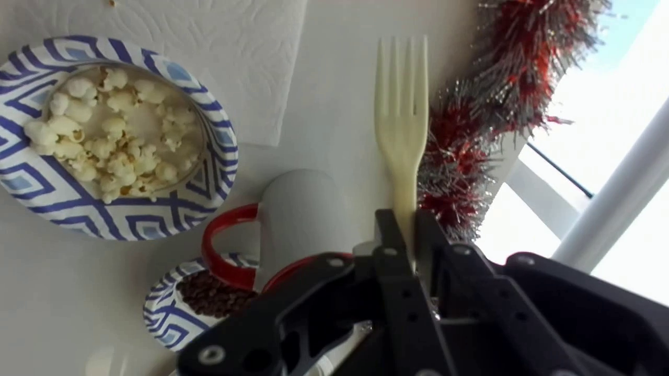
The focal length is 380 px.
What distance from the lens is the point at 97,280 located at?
1.164 feet

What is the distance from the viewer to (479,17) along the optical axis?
28.1 cm

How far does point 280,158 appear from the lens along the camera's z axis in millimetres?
316

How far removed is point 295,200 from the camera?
11.01 inches

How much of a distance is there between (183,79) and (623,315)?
0.761ft

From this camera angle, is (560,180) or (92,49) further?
(560,180)

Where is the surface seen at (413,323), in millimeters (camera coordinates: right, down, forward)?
(17, 30, 87)

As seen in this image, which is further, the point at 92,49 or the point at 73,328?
the point at 73,328

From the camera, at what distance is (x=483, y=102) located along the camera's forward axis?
0.952 ft

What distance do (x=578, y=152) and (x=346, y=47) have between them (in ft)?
1.277

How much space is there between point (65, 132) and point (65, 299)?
19.2 cm

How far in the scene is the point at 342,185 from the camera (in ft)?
1.128

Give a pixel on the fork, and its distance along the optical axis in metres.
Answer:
(401, 126), 0.174 metres

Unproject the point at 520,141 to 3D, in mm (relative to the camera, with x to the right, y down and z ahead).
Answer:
(171, -46, 359)

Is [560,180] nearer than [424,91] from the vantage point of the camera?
No

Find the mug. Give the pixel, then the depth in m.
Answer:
[306,219], 0.259 m

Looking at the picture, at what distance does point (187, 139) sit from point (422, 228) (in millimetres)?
200

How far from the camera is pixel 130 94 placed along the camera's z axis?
0.818ft

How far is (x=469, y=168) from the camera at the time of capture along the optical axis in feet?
1.049
